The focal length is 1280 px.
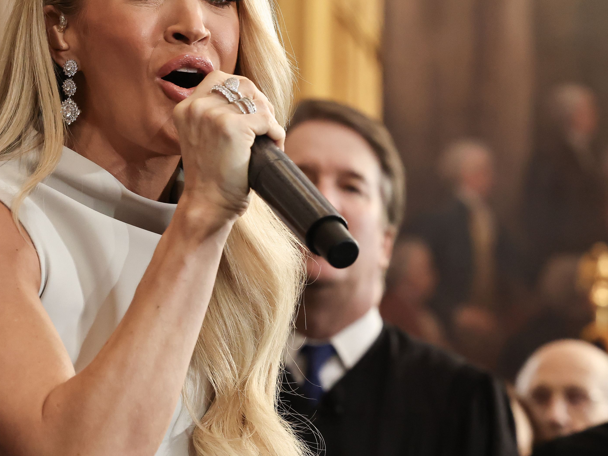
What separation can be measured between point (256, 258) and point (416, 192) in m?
6.09

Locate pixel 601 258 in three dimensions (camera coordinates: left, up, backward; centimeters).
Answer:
(-187, -19, -810)

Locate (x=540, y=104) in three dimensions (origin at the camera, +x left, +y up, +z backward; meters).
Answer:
(-1.54, 0.80, -8.40)

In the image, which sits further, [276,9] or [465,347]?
[465,347]

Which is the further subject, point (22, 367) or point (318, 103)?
point (318, 103)

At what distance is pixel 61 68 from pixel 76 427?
0.64m

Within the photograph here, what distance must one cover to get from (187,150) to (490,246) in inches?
261

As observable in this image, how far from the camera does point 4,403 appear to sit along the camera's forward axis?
4.71ft

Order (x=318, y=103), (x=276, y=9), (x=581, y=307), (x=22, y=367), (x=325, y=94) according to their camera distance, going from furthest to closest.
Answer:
(x=581, y=307) → (x=325, y=94) → (x=318, y=103) → (x=276, y=9) → (x=22, y=367)

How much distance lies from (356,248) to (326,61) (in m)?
5.37

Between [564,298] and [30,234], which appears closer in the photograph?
[30,234]

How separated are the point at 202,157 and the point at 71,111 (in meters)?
0.36

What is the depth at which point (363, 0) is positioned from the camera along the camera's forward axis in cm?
724

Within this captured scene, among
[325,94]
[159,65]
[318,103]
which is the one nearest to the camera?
[159,65]

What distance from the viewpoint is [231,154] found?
1.52m

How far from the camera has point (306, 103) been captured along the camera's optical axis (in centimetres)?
384

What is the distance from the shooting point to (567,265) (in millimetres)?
8121

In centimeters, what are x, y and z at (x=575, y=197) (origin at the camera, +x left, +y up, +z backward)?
(-174, 20, -828)

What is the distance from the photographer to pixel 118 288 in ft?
5.60

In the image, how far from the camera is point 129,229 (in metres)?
1.75

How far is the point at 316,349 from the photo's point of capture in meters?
3.60

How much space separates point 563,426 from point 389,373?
6.72 ft

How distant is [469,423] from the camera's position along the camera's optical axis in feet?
11.2
